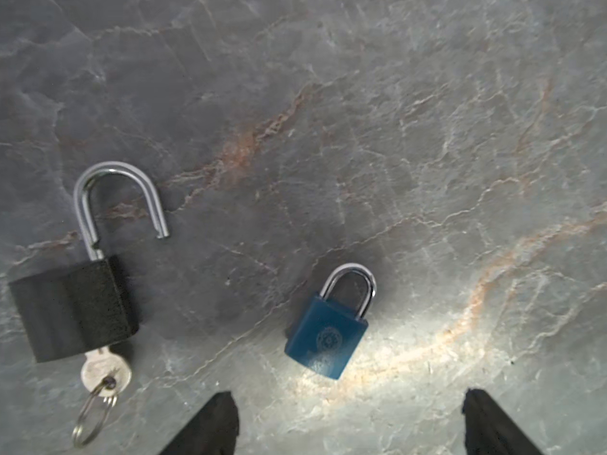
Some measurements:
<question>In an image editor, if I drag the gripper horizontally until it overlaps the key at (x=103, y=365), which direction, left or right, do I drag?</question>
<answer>Left.</answer>
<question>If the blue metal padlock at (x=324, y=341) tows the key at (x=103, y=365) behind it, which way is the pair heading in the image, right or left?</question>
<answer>Right.</answer>
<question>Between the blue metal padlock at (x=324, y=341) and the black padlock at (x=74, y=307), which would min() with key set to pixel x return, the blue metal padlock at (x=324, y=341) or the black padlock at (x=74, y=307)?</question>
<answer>The black padlock.</answer>
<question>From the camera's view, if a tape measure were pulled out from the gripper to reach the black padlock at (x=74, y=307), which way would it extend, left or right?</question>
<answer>Left.</answer>
